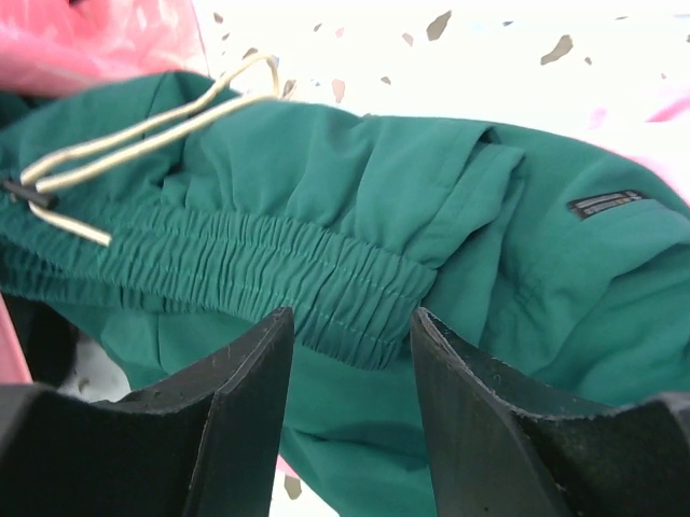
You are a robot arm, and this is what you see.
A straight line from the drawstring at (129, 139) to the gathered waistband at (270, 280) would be 11.7 cm long.
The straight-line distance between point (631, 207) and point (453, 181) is 6.8 cm.
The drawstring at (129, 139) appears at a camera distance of 21.8 cm.
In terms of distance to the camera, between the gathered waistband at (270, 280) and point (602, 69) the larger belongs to point (602, 69).
